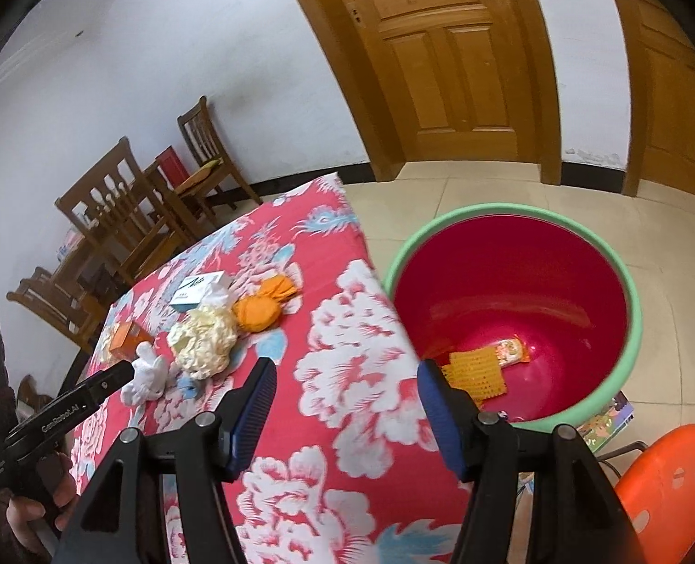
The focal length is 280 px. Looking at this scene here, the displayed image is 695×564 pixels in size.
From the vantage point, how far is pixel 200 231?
1.437 m

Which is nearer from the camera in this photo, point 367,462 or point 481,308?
point 367,462

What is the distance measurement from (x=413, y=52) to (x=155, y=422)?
5.184ft

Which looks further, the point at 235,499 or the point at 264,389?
the point at 235,499

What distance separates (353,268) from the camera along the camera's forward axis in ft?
0.862

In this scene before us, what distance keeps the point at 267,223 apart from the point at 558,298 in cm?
42.0

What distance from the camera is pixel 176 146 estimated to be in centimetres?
188.4

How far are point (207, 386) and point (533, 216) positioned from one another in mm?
377

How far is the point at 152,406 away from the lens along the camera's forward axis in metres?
0.238

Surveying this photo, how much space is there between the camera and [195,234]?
1.398 m

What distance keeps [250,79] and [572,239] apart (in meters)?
1.705

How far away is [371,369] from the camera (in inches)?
7.37

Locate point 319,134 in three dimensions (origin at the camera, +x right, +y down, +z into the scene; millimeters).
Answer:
(-154, -828, 1427)

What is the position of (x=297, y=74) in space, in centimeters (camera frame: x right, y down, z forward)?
(-25.3, -106.7, 114.5)

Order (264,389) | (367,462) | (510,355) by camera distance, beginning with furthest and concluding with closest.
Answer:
(510,355) → (367,462) → (264,389)

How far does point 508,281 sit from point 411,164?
137.6 centimetres

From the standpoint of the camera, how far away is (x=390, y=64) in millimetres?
1110

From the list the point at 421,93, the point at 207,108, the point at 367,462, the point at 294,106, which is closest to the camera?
the point at 367,462

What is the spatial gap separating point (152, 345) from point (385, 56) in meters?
1.519

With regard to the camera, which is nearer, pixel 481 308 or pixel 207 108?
pixel 481 308

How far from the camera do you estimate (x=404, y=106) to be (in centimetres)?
127.6

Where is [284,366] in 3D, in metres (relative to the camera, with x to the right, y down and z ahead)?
(-0.051, 0.068, 0.216)

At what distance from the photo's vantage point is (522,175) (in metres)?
1.120
